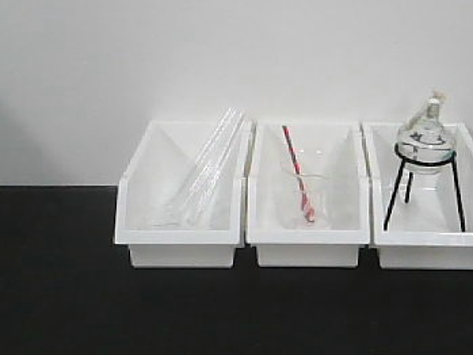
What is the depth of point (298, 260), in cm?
85.7
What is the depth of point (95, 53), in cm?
96.7
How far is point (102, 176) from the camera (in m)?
1.052
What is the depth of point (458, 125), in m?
1.001
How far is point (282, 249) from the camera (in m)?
0.844
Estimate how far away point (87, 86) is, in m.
0.987
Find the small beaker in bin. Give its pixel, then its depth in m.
(293, 214), 0.967 m
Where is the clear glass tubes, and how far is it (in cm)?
(210, 171), 99.6 cm
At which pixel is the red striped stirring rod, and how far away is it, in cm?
(309, 212), 95.9 cm
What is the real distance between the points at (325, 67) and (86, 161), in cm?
40.3
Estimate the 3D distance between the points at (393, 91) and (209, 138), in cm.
28.3
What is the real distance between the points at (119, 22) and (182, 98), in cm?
14.0
